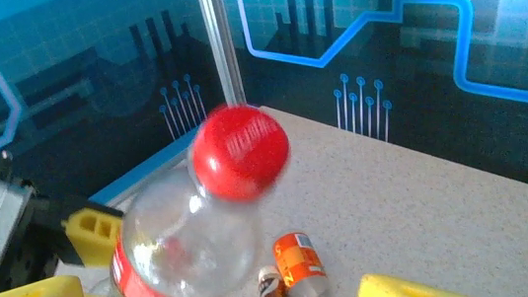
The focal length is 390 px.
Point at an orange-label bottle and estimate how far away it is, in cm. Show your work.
Position in the image: (298, 262)
Opposite edges: (276, 264), (315, 251)
Apparent span = √((315 - 276)² + (264 - 251)²) = 41 px
Physical span ≈ 5.7 cm
Depth = focal length × physical span / apparent span = 390 × 5.7 / 41 = 54.2 cm
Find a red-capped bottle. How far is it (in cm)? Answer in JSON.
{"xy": [188, 248], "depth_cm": 15.6}
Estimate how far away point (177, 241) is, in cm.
15.6
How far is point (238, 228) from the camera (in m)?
0.151
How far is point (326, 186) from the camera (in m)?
0.714
